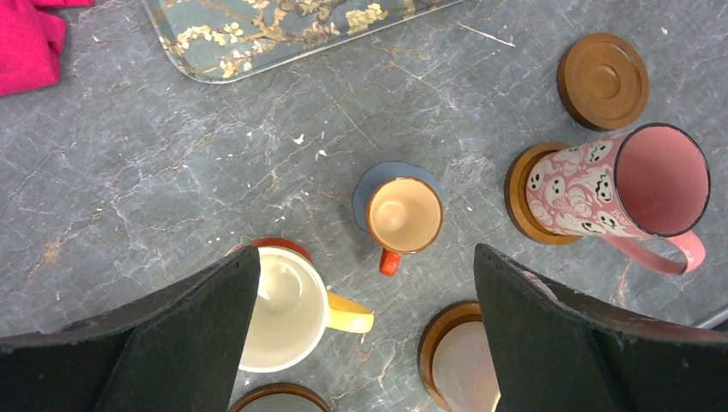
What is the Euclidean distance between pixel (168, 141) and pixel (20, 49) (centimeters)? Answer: About 11.9 centimeters, straight-line.
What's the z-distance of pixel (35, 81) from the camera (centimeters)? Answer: About 30.1 centimeters from the camera.
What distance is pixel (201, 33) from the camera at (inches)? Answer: Depth: 13.3 inches.
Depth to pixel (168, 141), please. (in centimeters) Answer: The depth is 33.3 centimeters.
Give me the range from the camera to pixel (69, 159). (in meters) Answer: About 0.318 meters from the camera.
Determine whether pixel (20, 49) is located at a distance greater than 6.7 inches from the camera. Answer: Yes
